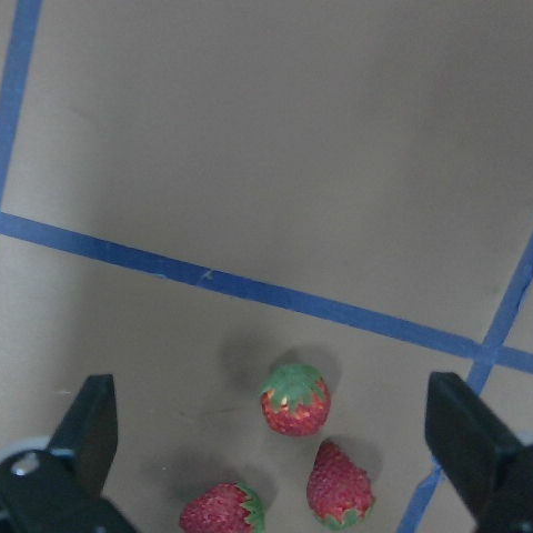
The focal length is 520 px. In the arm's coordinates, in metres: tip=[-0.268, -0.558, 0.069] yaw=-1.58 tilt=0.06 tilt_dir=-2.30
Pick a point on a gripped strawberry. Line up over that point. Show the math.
Gripped strawberry: pixel (231, 508)
Where the gripper would land: (252, 307)
Gap right in the image ≈ -0.012 m
Gap up in the image ≈ -0.090 m
Image right, in the arm's axes = (cos(yaw), sin(yaw)) = (cos(-1.58), sin(-1.58)) = (-0.009, -1.000)
Image up, in the arm's axes = (-sin(yaw), cos(yaw)) = (1.000, -0.009)
Move = gap right × image right + gap up × image up = -0.012 × (-0.009, -1.000) + (-0.090) × (1.000, -0.009) = (-0.090, 0.013) m
Goal = tip + move = (-0.268, -0.558) + (-0.090, 0.013) = (-0.358, -0.545) m
Distance to move = √((-0.090)² + 0.013²) = 0.091 m
Already lined up (within 0.02 m)? 0.091 ≥ 0.02, so no
